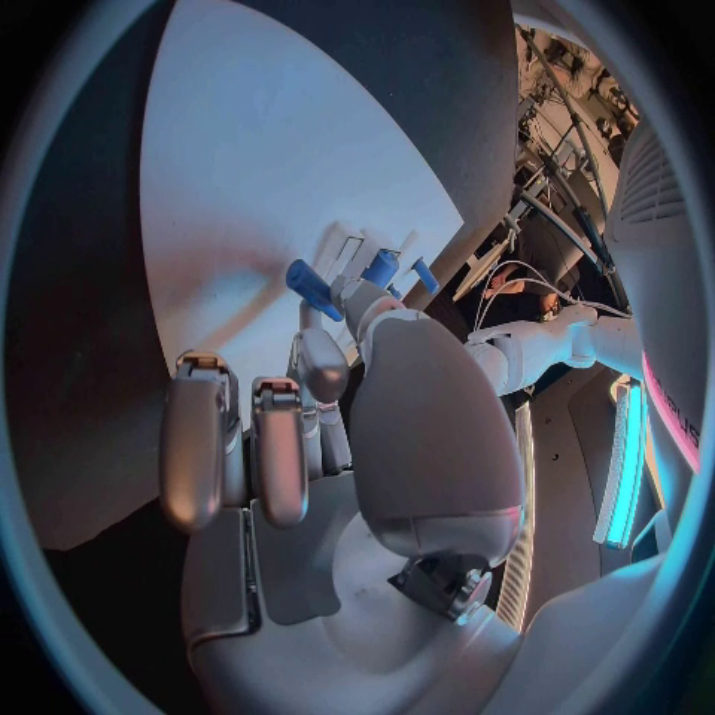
[request] I want to know how far point (228, 183) is from the camera. Give it in inches.
[reply] Point (228, 183) sits about 2.6 inches away.
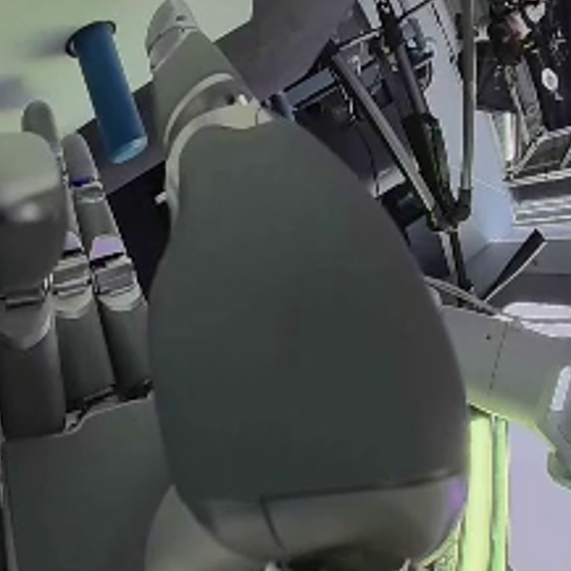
[request] I want to know how far point (306, 22) is from the camera. Give it in inches.
[reply] Point (306, 22) sits about 12.2 inches away.
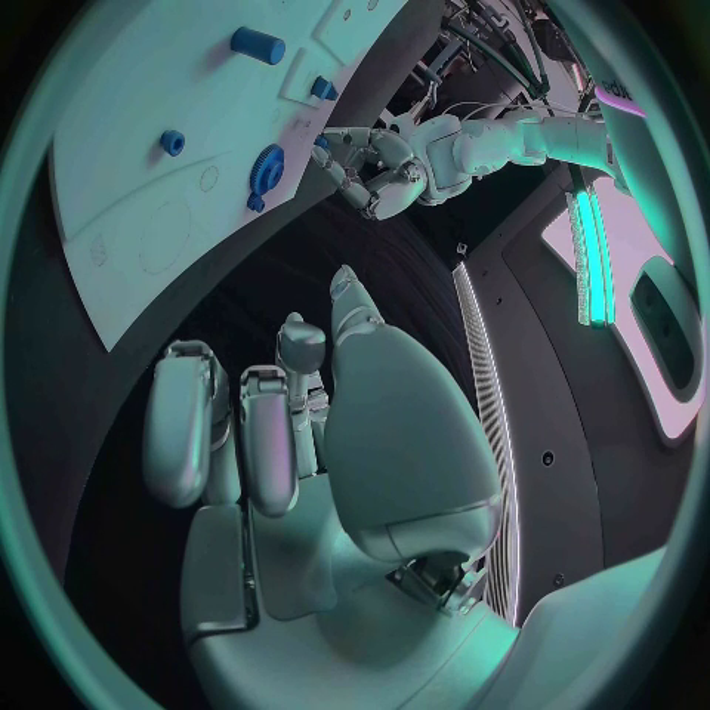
[request] I want to know how far point (268, 209) is from the camera. Give it in inches.
[reply] Point (268, 209) sits about 12.1 inches away.
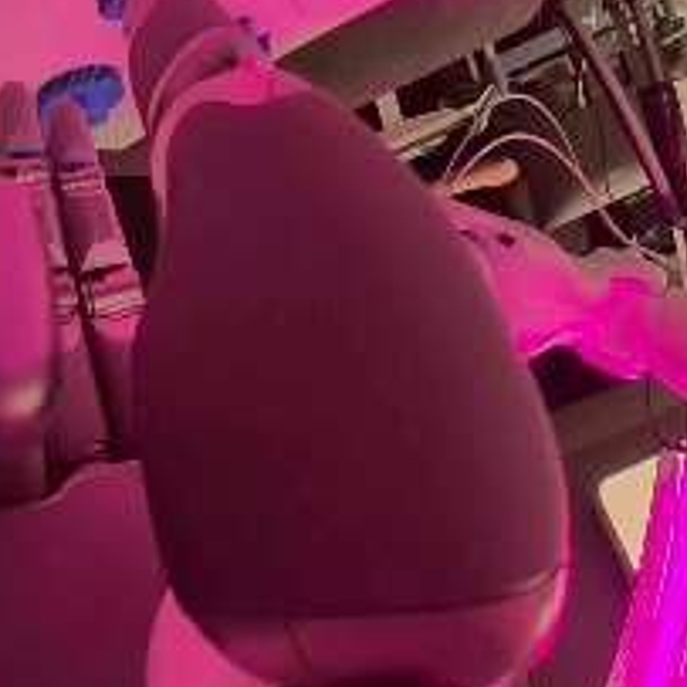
[request] I want to know how far point (373, 76) is from the camera. Give it in inches.
[reply] Point (373, 76) sits about 22.1 inches away.
